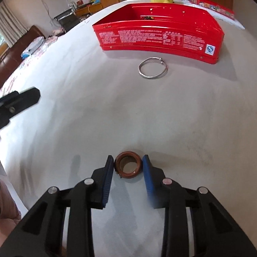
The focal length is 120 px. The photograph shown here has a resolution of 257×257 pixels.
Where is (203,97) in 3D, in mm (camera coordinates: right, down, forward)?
(102, -43, 139)

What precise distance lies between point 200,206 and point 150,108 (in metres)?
0.12

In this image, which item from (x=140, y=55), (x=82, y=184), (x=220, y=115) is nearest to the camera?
(x=82, y=184)

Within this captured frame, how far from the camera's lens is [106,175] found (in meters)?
0.09

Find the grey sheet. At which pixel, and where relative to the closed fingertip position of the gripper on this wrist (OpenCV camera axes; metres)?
(197, 118), offset (0.083, -0.050, 0.002)

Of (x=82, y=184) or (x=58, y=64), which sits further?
(x=58, y=64)

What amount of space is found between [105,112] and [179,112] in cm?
9.6

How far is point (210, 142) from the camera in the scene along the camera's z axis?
11.6 centimetres

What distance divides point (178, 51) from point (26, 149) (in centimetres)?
33.7

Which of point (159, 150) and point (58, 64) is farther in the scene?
point (58, 64)

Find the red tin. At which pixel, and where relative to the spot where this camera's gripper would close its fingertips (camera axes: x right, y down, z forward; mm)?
(157, 39), offset (50, -193, 38)

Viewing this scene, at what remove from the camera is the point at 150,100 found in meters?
0.15

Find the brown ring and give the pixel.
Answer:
(128, 165)

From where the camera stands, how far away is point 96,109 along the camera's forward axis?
0.540 ft

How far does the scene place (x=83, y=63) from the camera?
0.22m

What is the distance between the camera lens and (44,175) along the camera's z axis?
142mm

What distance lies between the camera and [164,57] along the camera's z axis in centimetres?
18.3

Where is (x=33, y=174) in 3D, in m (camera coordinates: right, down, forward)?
(-0.159, 0.077, 0.147)

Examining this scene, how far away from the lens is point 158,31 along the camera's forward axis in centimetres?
15.0

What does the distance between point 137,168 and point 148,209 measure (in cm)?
4.7
